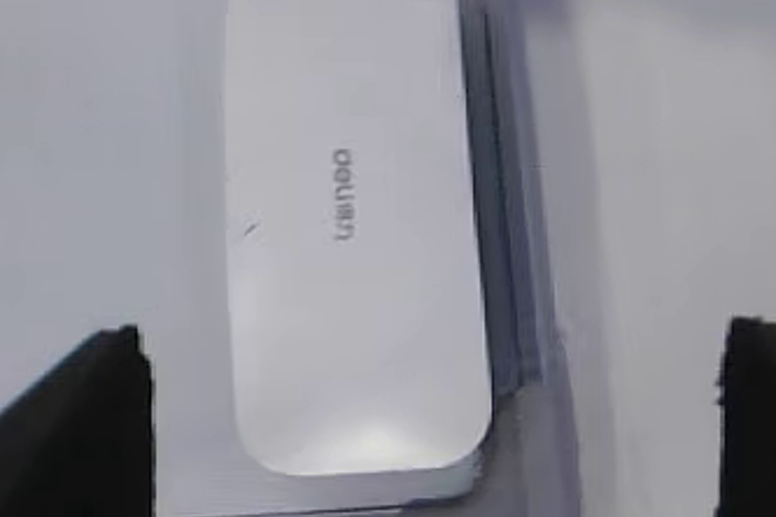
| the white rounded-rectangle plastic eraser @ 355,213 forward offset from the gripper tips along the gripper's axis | 14.6 cm |
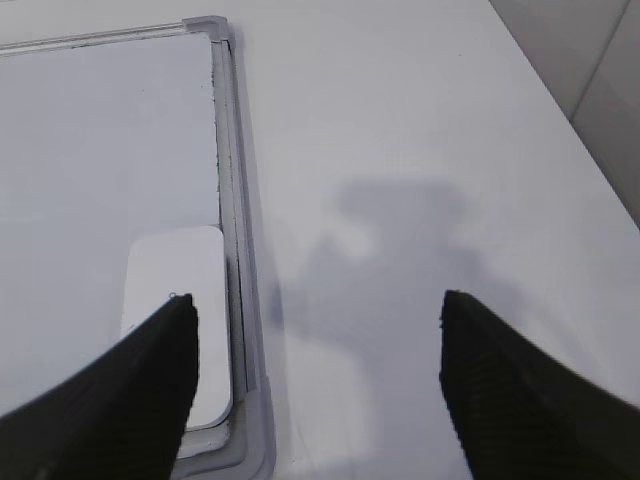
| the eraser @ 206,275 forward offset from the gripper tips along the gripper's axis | 16.7 cm |
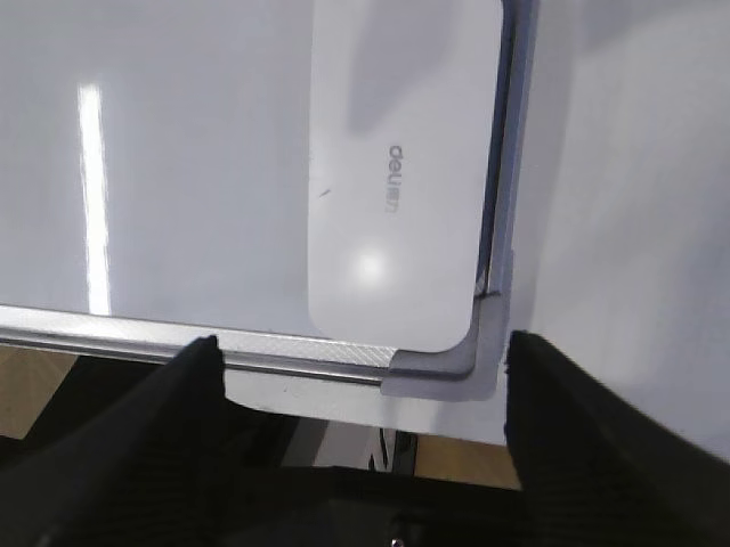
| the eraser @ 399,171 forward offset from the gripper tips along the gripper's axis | 8.7 cm |
